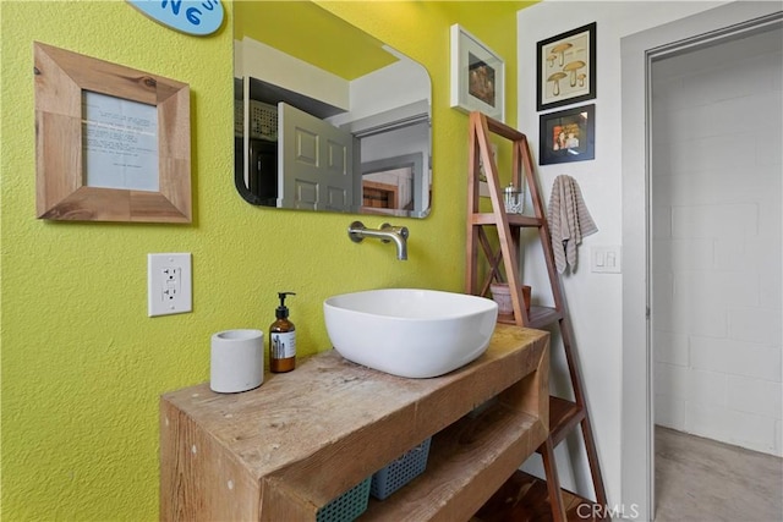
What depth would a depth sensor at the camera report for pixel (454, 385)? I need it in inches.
roughly 32 in

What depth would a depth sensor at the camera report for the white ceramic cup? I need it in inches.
roughly 30 in

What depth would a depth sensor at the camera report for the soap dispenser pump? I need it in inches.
roughly 33 in

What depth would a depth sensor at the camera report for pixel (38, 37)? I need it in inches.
roughly 26 in

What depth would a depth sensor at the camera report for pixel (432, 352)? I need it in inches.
roughly 31 in

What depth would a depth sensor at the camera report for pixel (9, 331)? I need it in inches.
roughly 26 in

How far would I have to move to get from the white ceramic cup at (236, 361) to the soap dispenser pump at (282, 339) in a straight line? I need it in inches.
roughly 4 in

